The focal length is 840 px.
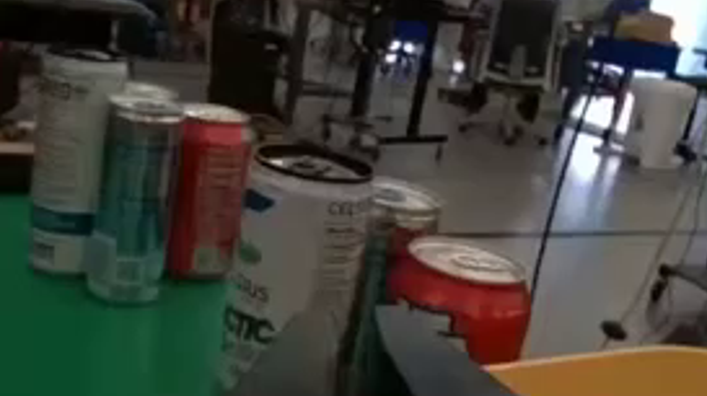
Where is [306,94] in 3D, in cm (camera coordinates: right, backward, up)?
(-33.3, -581.2, 70.6)

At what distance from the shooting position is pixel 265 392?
0.264ft

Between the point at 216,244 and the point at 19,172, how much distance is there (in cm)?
24.8

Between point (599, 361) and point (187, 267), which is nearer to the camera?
point (599, 361)

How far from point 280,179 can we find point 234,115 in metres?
0.268

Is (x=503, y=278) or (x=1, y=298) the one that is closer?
(x=503, y=278)

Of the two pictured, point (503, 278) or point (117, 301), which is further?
point (117, 301)

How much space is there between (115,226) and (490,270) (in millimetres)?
260

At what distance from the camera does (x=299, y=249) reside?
362mm

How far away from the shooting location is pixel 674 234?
4.381 meters

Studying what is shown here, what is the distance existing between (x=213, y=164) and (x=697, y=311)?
3.174 metres

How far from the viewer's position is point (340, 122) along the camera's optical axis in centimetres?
545.8

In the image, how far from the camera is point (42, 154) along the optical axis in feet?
1.799

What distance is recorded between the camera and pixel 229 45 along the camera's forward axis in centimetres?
547.8

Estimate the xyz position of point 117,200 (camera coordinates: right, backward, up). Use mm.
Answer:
(-151, -529, -2)

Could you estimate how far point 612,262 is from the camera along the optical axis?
3.863 metres

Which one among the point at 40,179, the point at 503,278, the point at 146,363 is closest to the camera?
the point at 503,278

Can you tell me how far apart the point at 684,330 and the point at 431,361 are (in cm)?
333.6

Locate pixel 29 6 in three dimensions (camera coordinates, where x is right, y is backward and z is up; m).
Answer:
(-0.418, -1.054, 0.248)

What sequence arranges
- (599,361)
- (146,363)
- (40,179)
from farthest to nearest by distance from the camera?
(40,179) > (146,363) > (599,361)

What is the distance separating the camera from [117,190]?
0.528m

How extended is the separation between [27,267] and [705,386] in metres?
0.432

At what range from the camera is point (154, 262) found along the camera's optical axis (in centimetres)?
54.9
